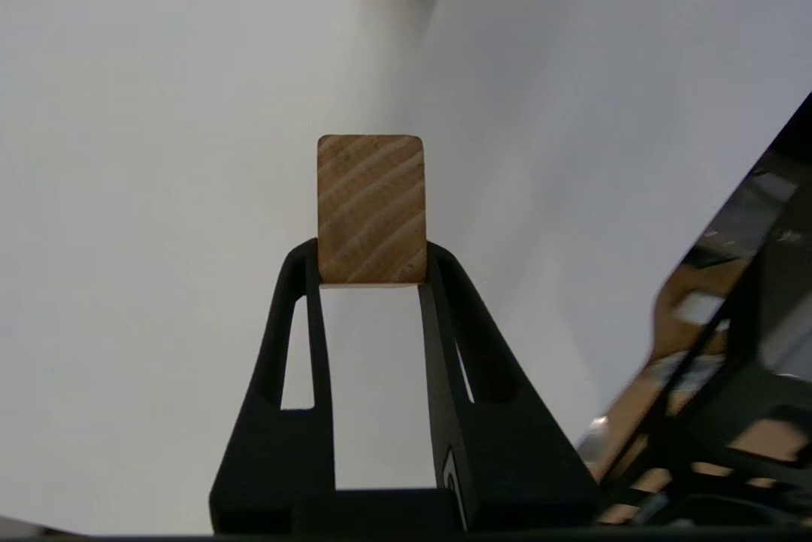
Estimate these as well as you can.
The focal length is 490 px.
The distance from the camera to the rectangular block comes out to 10.8 centimetres.
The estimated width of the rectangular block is 2.4 centimetres.
